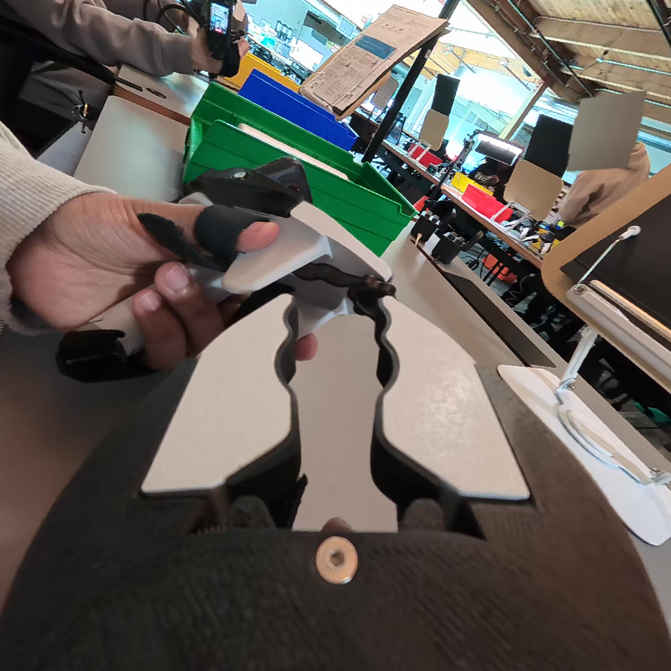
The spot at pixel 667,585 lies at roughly 0.304 m from the camera.
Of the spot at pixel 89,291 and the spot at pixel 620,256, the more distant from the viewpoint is the spot at pixel 620,256.
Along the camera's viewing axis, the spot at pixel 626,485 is 0.393 m out.
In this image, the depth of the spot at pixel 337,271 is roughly 0.175 m.
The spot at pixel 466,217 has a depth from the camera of 2.203 m.
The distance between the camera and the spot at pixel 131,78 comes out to 0.639 m.
